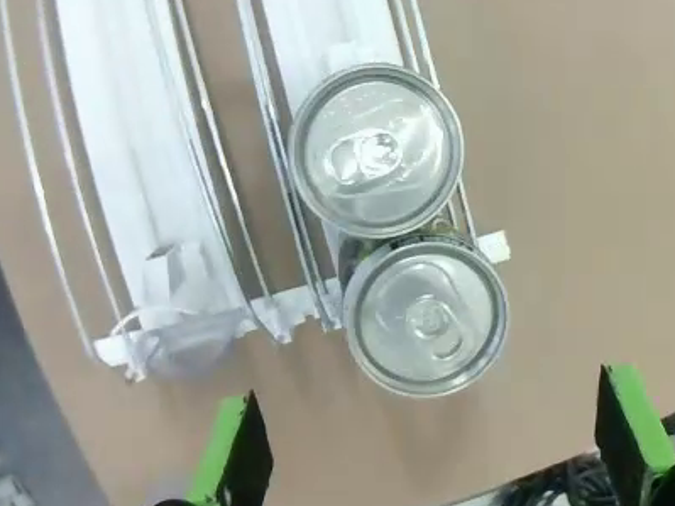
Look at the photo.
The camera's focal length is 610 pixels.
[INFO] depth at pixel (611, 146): 33.2 centimetres
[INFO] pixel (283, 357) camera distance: 35.5 centimetres
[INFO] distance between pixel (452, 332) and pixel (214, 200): 17.8 centimetres
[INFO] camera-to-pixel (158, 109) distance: 32.2 centimetres
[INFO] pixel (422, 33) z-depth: 31.8 centimetres
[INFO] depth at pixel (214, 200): 33.1 centimetres
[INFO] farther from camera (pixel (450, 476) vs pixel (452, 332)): Pixel (450, 476)
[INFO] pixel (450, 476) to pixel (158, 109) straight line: 28.5 centimetres
